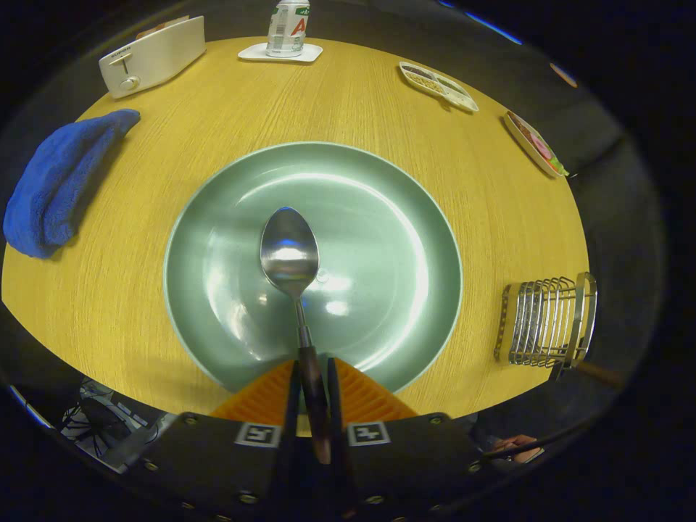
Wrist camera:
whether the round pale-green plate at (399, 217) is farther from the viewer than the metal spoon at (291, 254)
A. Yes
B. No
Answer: A.
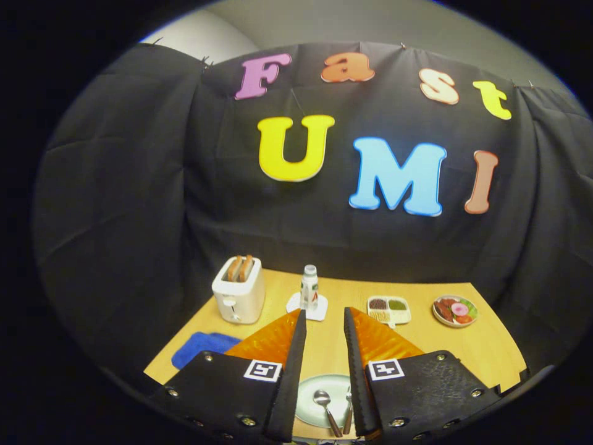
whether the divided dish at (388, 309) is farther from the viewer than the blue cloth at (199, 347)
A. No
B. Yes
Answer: B.
